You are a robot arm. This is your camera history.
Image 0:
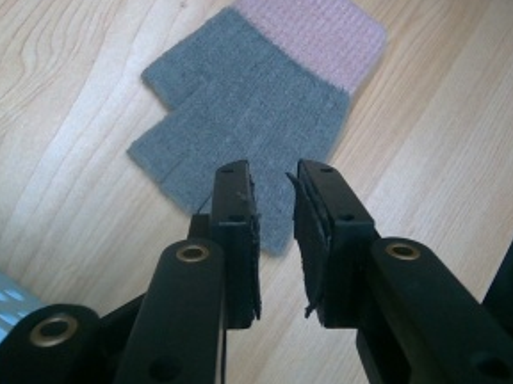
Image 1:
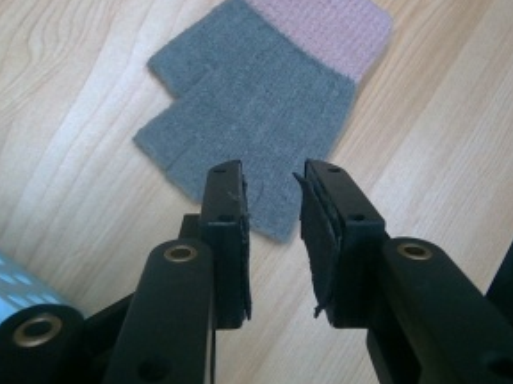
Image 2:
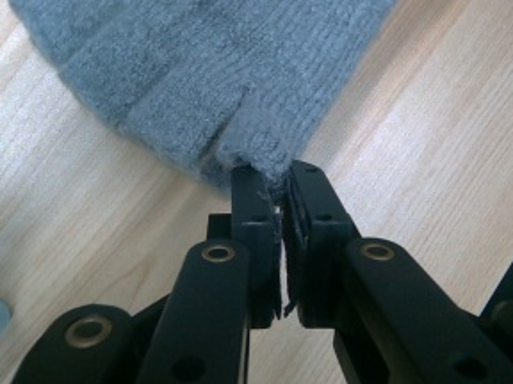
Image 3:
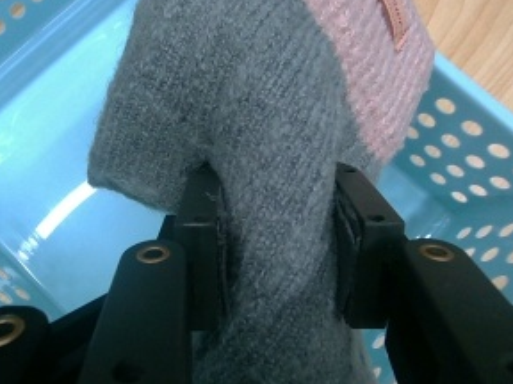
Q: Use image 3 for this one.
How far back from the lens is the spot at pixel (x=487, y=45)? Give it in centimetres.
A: 26.0 centimeters
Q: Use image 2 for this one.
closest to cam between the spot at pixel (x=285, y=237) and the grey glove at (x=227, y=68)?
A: The spot at pixel (x=285, y=237)
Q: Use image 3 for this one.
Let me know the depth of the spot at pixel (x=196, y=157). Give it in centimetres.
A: 10.4 centimeters
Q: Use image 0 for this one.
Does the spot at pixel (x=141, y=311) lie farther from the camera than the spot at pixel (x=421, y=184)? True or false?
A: False
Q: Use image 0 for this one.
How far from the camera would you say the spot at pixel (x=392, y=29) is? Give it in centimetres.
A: 24.2 centimeters
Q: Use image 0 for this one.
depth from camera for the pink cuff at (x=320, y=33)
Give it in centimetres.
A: 22.9 centimeters
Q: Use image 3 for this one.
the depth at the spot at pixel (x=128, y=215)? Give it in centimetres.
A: 22.1 centimeters
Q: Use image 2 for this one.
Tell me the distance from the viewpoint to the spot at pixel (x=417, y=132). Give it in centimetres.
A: 16.5 centimeters
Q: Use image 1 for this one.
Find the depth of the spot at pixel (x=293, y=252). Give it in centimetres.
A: 20.1 centimeters
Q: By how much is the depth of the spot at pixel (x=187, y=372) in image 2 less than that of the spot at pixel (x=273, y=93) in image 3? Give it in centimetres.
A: 3.7 centimeters
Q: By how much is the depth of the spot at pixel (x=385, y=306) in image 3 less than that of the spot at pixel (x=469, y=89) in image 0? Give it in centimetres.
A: 15.7 centimeters
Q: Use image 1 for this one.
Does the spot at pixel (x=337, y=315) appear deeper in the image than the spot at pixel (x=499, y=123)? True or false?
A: False
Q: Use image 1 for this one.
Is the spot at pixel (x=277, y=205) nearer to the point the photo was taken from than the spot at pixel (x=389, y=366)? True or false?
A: False
